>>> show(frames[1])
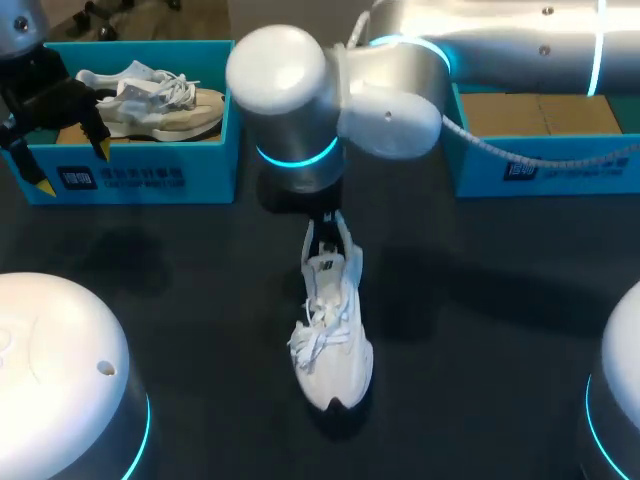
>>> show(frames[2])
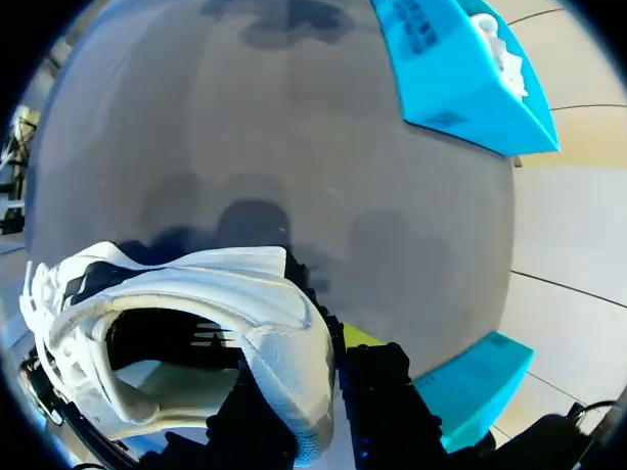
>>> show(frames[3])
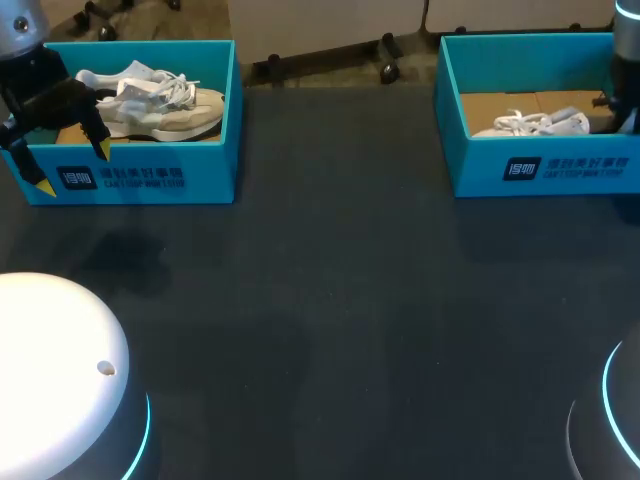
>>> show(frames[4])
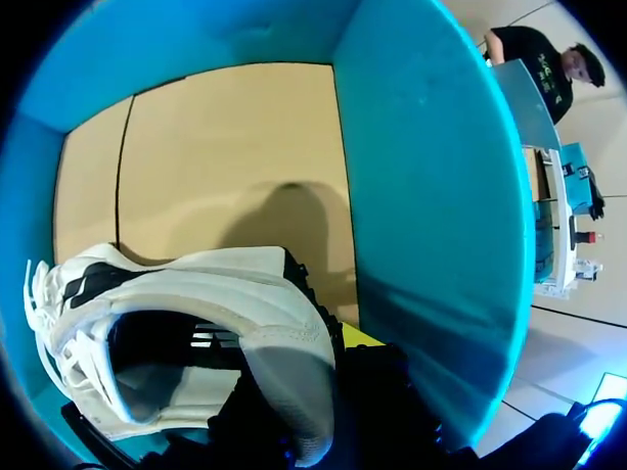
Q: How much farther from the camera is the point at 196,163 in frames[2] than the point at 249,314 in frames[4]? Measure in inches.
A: 4.3 in
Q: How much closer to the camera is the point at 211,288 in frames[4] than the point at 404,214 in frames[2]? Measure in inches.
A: 6.3 in
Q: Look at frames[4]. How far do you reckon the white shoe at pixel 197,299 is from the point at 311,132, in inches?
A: ~5.9 in
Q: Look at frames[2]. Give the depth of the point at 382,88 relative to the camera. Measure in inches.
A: ~8.5 in
